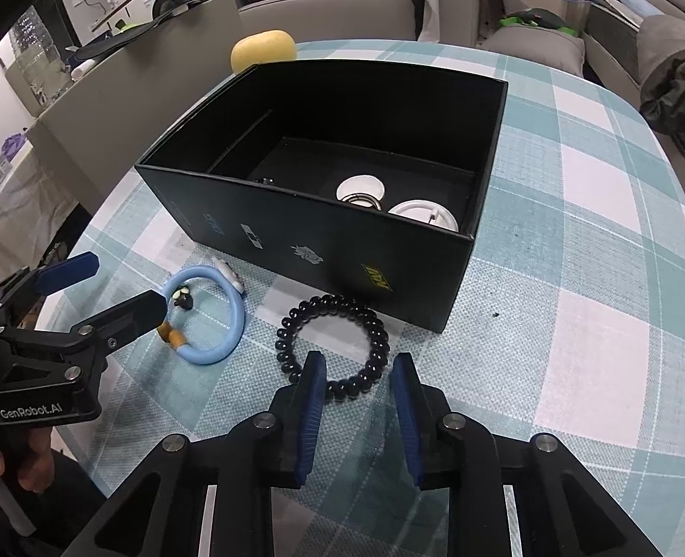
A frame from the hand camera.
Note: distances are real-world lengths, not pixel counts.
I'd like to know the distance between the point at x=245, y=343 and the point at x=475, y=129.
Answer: Roughly 7.0 in.
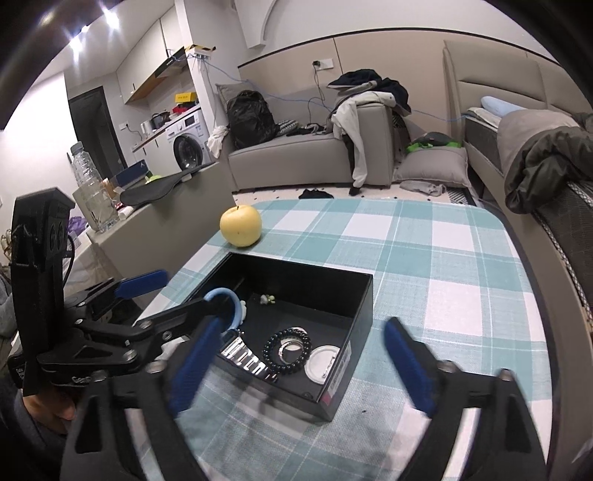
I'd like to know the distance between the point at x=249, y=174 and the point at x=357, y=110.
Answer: Roughly 35.4 in.
